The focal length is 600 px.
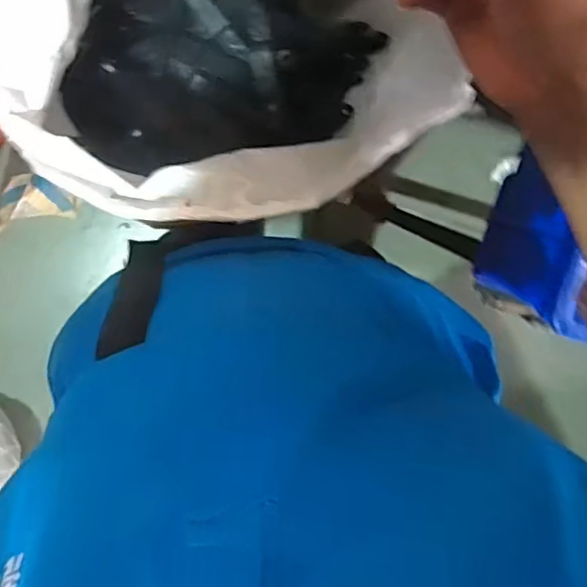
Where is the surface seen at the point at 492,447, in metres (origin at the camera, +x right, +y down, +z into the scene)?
(0.072, 0.055, 0.248)

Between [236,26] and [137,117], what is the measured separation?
0.155m

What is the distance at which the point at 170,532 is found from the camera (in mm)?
219

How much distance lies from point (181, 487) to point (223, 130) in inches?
20.87

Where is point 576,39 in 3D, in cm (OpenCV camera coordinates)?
(11.5, -10.5, 24.8)

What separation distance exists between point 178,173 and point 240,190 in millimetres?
52

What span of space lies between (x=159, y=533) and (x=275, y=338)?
0.143 meters

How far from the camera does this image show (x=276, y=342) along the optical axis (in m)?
0.339

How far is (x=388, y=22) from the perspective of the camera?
642 mm

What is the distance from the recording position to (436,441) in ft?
0.826

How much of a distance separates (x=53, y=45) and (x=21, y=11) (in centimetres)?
3.3

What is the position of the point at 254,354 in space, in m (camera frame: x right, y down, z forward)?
(-0.022, 0.030, 0.324)

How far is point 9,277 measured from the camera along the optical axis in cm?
138.7

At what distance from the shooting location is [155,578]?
0.204 meters

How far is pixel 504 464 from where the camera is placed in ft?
0.787

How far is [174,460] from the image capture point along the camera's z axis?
9.77 inches

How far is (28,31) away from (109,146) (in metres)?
0.281

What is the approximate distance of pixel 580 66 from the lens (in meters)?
0.253
